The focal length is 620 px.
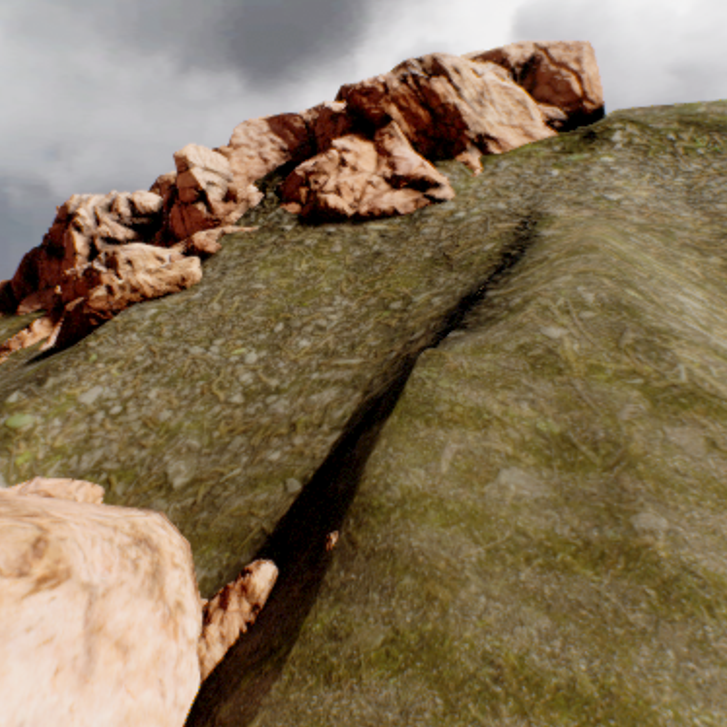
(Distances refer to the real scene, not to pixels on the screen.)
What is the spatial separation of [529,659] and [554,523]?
3585 millimetres

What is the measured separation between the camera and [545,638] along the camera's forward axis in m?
11.9

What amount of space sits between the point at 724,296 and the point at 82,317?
1479 inches

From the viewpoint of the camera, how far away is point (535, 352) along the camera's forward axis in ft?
64.2

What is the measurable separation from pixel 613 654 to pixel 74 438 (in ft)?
86.5

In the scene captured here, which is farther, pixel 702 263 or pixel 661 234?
pixel 661 234

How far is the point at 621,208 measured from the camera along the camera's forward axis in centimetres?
3939

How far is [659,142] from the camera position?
166 ft

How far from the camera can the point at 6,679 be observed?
10.6 meters

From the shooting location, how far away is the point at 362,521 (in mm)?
14950

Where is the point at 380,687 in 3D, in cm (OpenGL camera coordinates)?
(21, -536, -1161)

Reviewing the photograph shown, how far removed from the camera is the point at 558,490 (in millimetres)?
15357

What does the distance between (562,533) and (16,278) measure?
2559 inches

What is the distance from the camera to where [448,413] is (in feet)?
58.2

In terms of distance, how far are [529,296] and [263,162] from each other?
4508 centimetres

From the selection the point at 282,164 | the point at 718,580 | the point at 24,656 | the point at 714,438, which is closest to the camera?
the point at 24,656

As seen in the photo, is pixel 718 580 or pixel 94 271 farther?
pixel 94 271

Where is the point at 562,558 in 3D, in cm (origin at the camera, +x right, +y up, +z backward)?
(390, -374, -1354)

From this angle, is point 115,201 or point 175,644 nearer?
point 175,644

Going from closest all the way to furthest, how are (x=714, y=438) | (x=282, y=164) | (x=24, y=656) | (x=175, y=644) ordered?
(x=24, y=656) < (x=175, y=644) < (x=714, y=438) < (x=282, y=164)

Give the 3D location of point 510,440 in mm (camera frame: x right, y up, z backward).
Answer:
(3660, -1806, -16678)

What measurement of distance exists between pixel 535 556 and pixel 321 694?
4.91m

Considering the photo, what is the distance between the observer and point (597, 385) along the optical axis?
18330 millimetres
